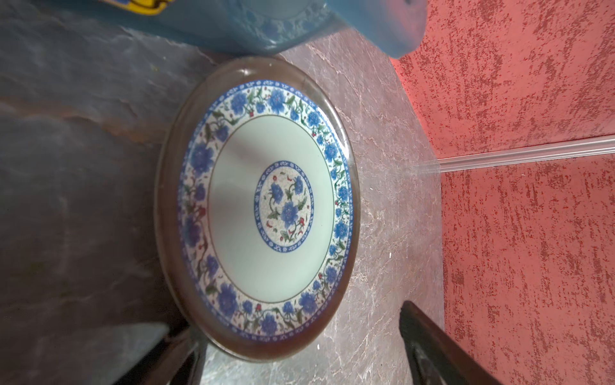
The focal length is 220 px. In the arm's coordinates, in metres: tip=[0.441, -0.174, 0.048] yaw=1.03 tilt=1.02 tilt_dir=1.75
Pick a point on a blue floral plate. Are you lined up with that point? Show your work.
Blue floral plate: pixel (269, 207)
Where the gripper would land if it went straight down: (255, 300)
Gap right in the picture ≈ 0.009 m
Gap up in the picture ≈ 0.046 m
Picture right, in the arm's axes = (cos(yaw), sin(yaw)) = (cos(1.03), sin(1.03)) = (0.515, 0.857)
Picture up, in the arm's axes = (-sin(yaw), cos(yaw)) = (-0.857, 0.515)
Move = gap right * picture right + gap up * picture up = 0.009 * (0.515, 0.857) + 0.046 * (-0.857, 0.515) = (-0.035, 0.031) m
Target = tip + move = (0.441, -0.174) + (-0.035, 0.031) = (0.406, -0.143) m
Distance to move = sqrt((-0.035)^2 + 0.031^2) = 0.047 m
Lined up (within 0.02 m)? 0.047 >= 0.02, so no
